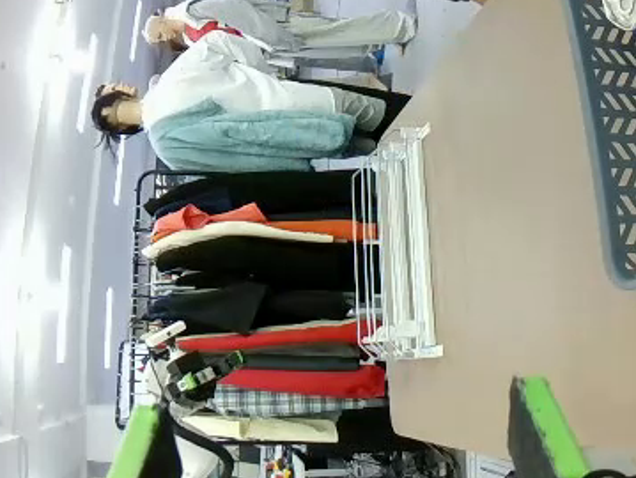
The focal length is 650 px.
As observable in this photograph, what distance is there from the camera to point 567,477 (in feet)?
0.329

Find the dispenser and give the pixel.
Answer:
(399, 262)

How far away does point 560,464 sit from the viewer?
0.342 feet

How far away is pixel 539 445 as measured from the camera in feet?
0.370

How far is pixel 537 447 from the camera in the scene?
0.375 ft
